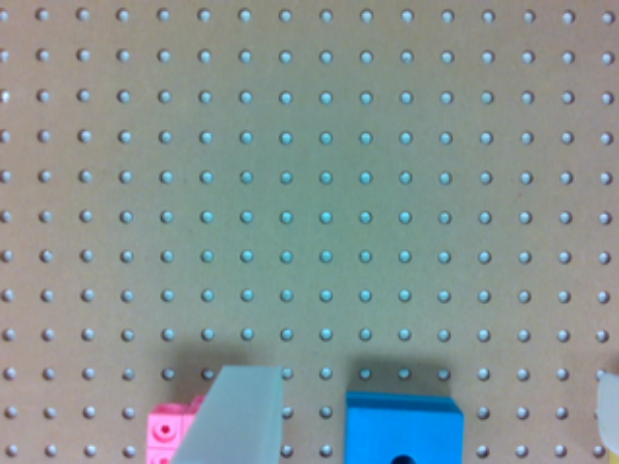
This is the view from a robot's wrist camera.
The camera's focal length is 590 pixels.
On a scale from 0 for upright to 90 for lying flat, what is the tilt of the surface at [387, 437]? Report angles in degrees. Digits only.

89

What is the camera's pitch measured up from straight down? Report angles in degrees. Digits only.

2

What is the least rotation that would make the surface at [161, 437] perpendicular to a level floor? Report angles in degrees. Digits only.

87

